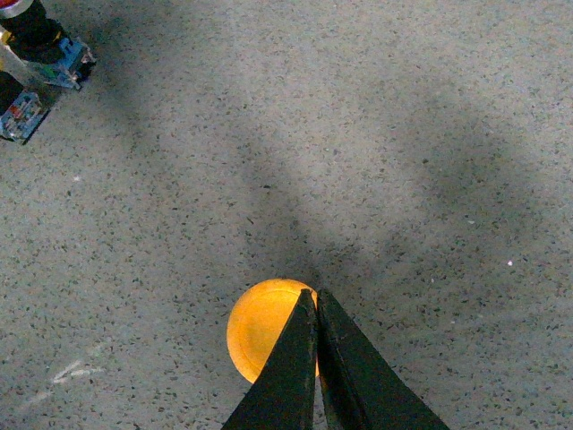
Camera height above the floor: 20 cm
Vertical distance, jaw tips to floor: 9 cm
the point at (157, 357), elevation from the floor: 0 cm
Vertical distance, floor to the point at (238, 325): 7 cm
